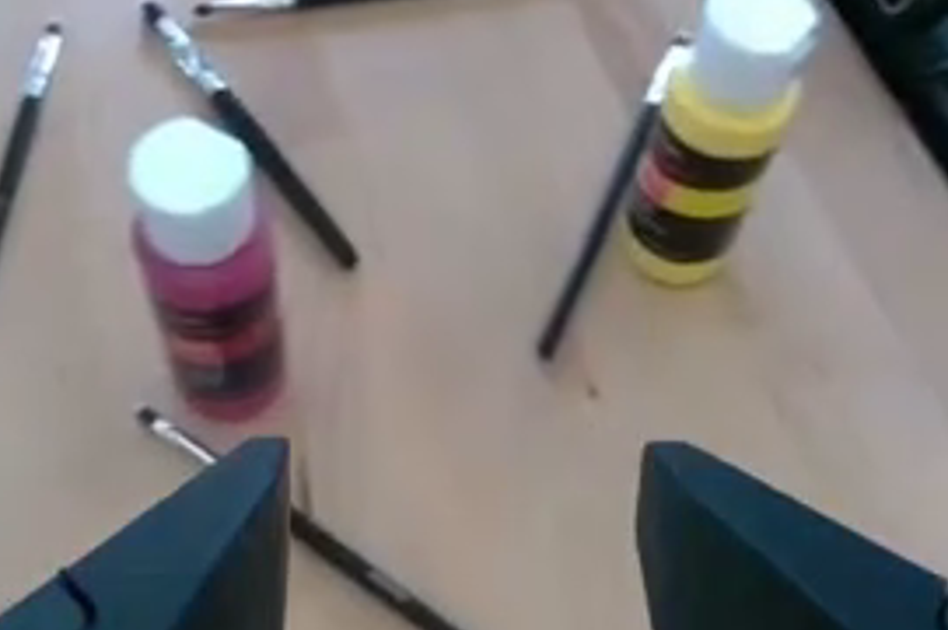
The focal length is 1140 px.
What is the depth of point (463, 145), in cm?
38.3
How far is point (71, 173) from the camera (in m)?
0.378
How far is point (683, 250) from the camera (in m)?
0.336
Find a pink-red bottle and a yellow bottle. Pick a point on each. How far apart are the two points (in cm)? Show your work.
Pink-red bottle: at (201, 225), depth ≈ 25.0 cm
Yellow bottle: at (732, 99), depth ≈ 28.7 cm
Gap in the image plane ≈ 13.4 cm
Depth gap = 28.7 - 25.0 = 3.7 cm
Distance = √(gap in the image plane² + depth gap²) = √(13.4² + 3.7²) = 13.9 cm
